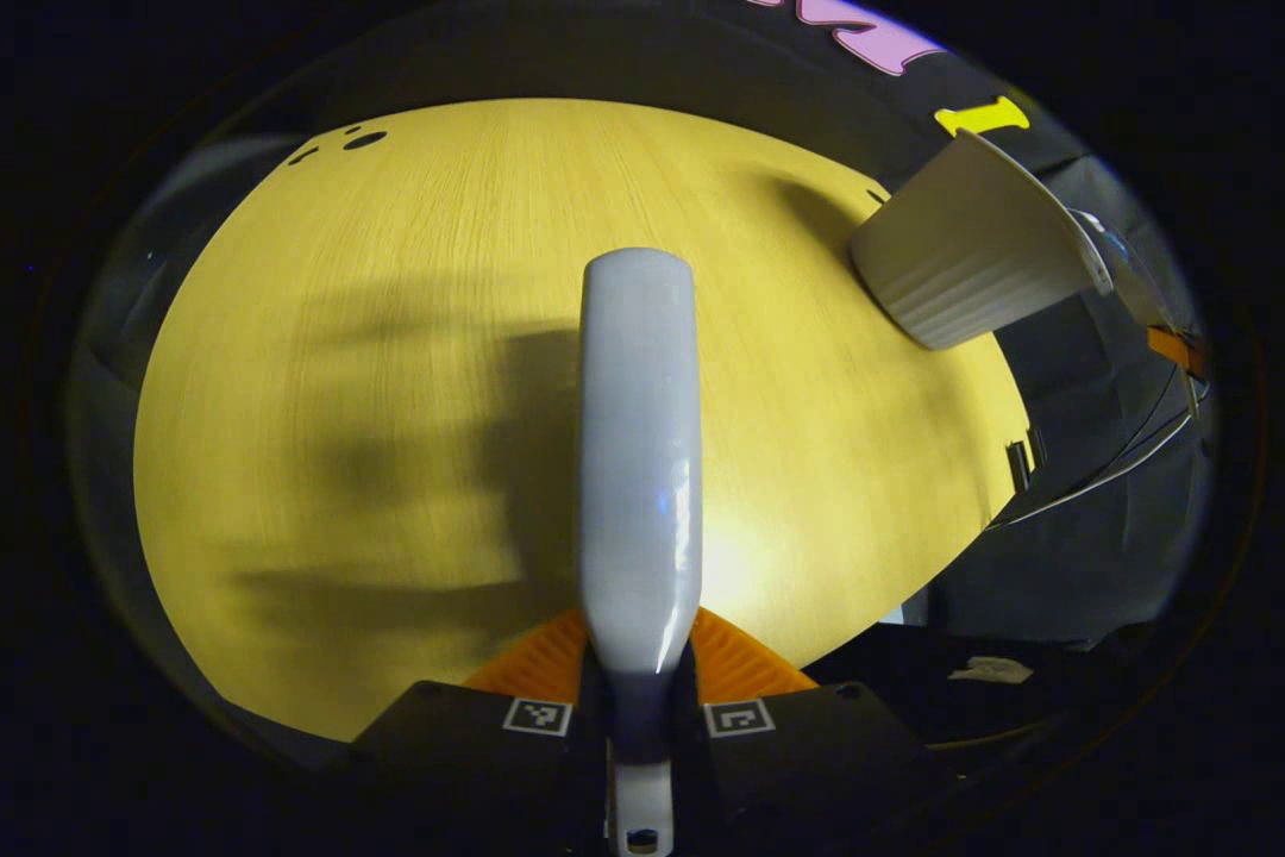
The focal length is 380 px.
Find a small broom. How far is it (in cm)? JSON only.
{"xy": [639, 452], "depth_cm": 9.9}
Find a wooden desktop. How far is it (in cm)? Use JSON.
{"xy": [381, 356], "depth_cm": 16.4}
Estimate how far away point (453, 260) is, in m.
0.189
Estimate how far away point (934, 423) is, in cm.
29.6
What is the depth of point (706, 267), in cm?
24.7
